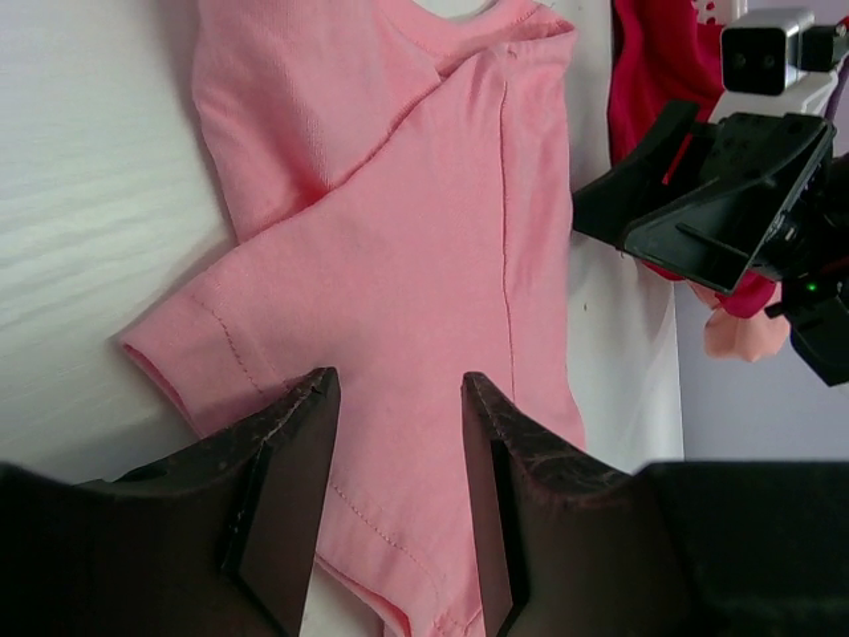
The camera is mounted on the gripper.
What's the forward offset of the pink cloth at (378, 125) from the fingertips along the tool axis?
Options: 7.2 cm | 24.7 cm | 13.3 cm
7.2 cm
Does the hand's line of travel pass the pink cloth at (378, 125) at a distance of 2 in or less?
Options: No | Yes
Yes
